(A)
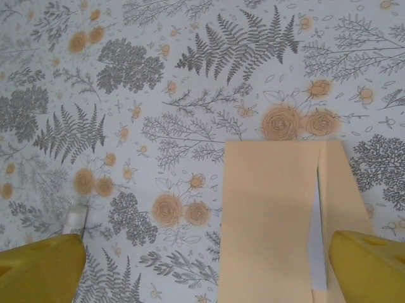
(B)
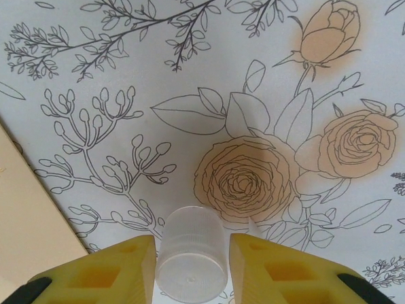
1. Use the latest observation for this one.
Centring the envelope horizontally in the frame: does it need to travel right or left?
right
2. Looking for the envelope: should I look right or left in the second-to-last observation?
right
